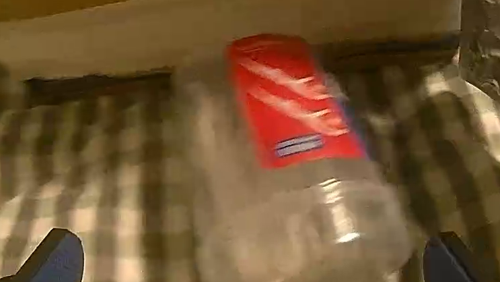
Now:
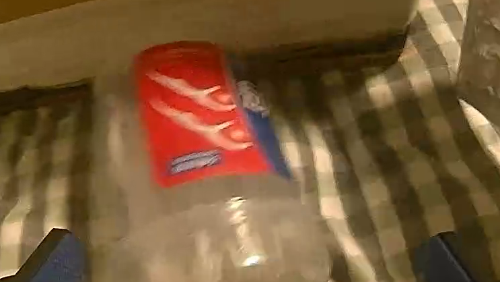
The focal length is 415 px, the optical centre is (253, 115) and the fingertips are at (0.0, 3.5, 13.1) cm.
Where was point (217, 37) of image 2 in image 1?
[298, 31]
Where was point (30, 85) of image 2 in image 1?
[102, 72]
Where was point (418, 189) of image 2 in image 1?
[477, 179]
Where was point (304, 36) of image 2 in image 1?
[368, 34]
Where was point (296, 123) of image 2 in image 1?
[361, 115]
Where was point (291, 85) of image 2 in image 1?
[353, 79]
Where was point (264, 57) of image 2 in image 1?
[328, 52]
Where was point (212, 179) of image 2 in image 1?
[316, 162]
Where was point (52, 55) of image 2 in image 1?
[130, 44]
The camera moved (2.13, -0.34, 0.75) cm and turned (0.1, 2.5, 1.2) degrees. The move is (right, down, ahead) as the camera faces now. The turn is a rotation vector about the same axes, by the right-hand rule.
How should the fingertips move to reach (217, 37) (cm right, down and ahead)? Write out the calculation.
Match in image 1: (298, 31)
Lens distortion: small
Without the rotation = (298, 31) rotated by (-0.1, -2.5, -1.2) degrees = (278, 31)
Shift in x = 278 - 217 = 61 px
Pixels from centre = 278 - 253 = 25 px
Depth = (focal length · move right - pixels from centre · move ahead) / shift = (415 · 2.13 - 25 · 0.75) / 61 = (883.95 - 18.75) / 61 = 865.2 / 61 = 14.2 cm
Right of the camera = (x - centre x) · depth / focal length = (217 - 253) · 14.2 / 415 = -1.2 cm
Down from the camera = (y - centre y) · depth / focal length = (37 - 115) · 14.2 / 415 = -2.7 cm
From the fingertips = (right, down, depth) - fingertips = (-1.2, -2.7, 14.2) - (0.0, 3.5, 13.1) = (-1.2, -6.2, 1.1) cm
Between the fingers? no
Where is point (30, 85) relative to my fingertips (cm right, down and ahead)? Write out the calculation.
Match in image 1: (102, 72)
Lens distortion: too large to triangulate
Depth ≈ 15.7 cm
Right of the camera ≈ -9.4 cm
Down from the camera ≈ -1.3 cm
From the fingertips = (right, down, depth) - fingertips = (-9.4, -1.3, 15.7) - (0.0, 3.5, 13.1) = (-9.4, -4.8, 2.6) cm
Between the fingers? no
